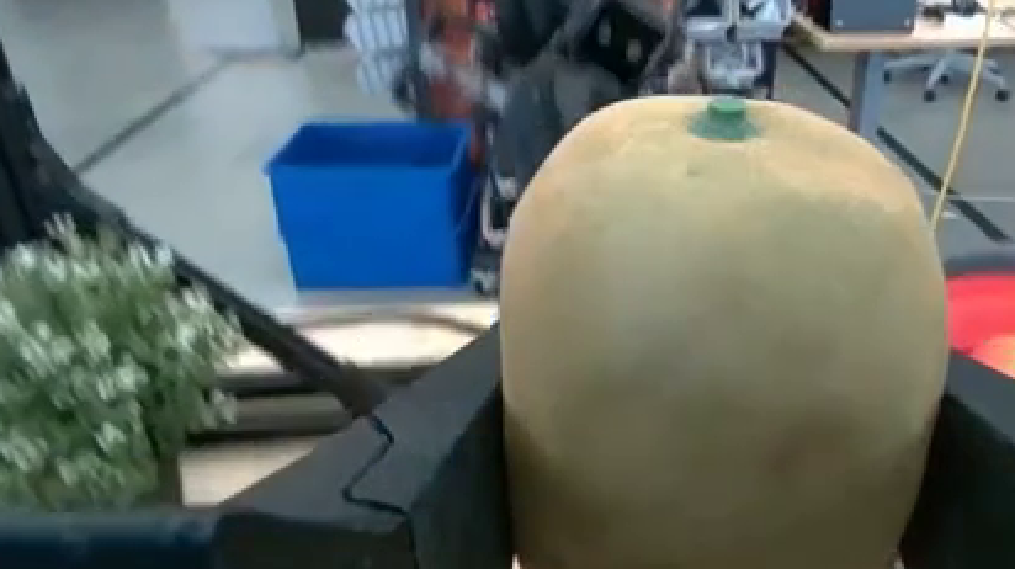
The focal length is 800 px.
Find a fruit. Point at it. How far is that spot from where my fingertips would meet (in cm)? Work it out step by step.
Where the fingertips would meet: at (691, 346), depth ≈ 10.9 cm
Fruit: at (725, 304), depth ≈ 6.9 cm
Forward = object depth - fingertip depth = 6.9 - 10.9 = -4.0 cm
Right of the fingertips ≈ -0.1 cm
Down from the fingertips ≈ -1.0 cm
Total distance = sqrt(forward^2 + right^2 + down^2) = sqrt((-4.0)^2 + (-0.1)^2 + (-1.0)^2) = 4.1 cm
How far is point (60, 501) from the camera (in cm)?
43.5
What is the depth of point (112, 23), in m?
4.963
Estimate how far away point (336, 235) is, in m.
2.394
